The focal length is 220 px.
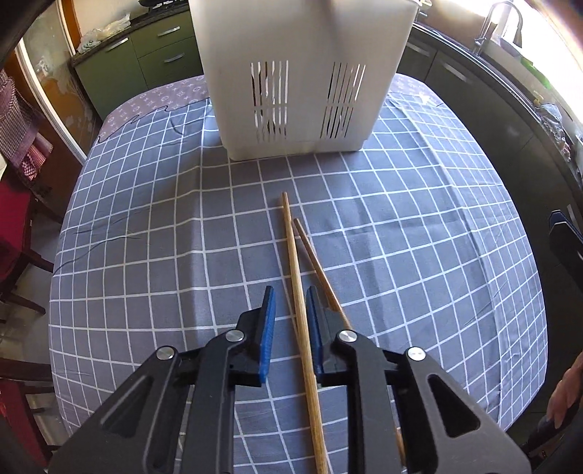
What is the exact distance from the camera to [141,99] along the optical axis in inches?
9.98

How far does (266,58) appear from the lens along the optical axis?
10.3 centimetres

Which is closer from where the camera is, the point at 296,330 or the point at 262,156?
the point at 296,330

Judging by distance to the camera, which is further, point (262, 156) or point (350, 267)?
point (262, 156)

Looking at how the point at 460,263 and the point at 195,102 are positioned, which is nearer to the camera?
the point at 460,263

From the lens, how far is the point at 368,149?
0.206 meters

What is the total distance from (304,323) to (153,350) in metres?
0.112

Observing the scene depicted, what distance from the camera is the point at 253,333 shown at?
0.268ft

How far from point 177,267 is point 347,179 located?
15.8 centimetres

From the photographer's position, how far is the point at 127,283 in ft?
0.471

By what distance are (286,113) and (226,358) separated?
15.9cm

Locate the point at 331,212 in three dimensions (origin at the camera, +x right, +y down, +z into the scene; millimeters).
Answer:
(33, -21, 174)

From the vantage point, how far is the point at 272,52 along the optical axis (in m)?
0.099

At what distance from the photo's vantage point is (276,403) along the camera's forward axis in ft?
0.383

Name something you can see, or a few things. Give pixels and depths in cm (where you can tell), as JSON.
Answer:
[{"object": "darker chopstick", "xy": [316, 268], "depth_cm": 15.1}, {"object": "white slotted utensil holder", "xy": [299, 80], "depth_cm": 12.2}, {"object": "lighter chopstick", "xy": [296, 277], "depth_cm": 14.9}, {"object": "red chair", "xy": [15, 226]}]

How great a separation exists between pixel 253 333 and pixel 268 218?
0.101m

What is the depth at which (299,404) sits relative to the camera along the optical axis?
11.7 cm

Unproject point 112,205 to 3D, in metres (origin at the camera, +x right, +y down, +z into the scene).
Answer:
(-0.178, -0.034, 0.172)
